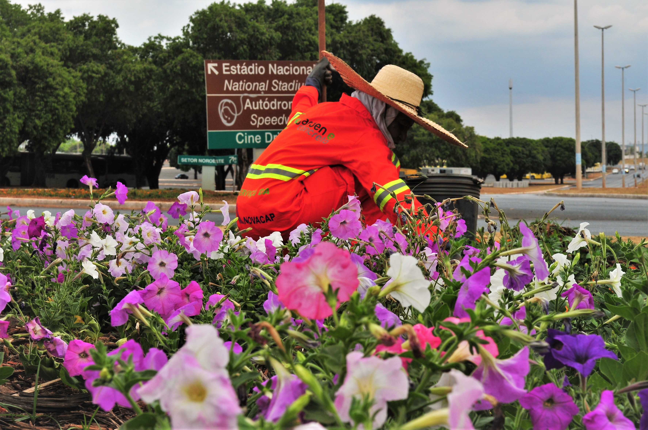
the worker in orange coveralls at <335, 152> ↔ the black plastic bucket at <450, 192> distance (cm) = 46.7
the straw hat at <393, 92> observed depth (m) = 2.541
